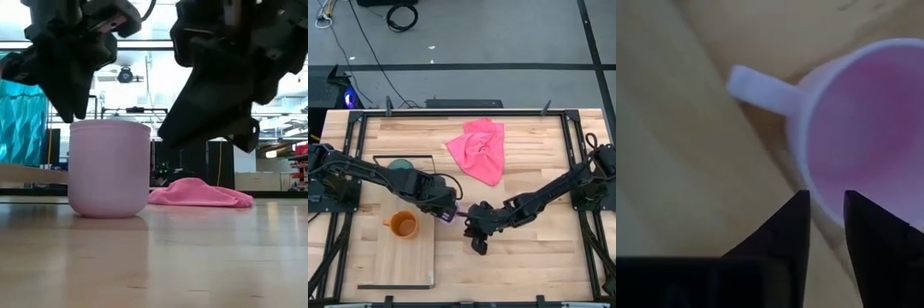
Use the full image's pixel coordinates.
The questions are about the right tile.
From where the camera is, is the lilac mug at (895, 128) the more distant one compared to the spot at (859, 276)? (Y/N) Y.
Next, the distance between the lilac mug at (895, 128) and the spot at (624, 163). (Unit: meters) Close to 0.164 meters.
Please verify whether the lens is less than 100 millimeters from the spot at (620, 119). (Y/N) N.
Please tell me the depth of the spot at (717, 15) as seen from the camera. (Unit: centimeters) Maybe 18.4 centimeters.
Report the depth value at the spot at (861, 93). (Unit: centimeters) That's 18.5 centimeters.
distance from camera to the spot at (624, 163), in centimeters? Around 16.0 centimeters.
